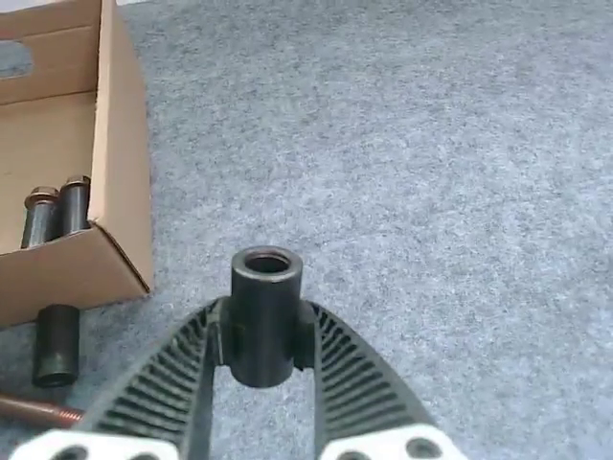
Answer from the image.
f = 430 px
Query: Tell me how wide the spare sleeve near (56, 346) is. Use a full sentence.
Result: To fit around the spare sleeve near (56, 346), the fingers should spread 1.9 centimetres.
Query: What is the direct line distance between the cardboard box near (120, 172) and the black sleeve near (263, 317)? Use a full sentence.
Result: Going straight from the cardboard box to the black sleeve near (263, 317) covers 14.0 centimetres.
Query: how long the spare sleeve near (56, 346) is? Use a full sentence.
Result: The physical length of the spare sleeve near (56, 346) comes to roughly 3.6 centimetres.
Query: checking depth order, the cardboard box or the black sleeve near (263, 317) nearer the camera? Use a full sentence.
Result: Between the cardboard box and the black sleeve near (263, 317), the one that comes first in depth is the black sleeve.
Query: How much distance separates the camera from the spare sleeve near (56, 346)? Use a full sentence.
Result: The spare sleeve near (56, 346) has a depth from the camera of 19.6 centimetres.
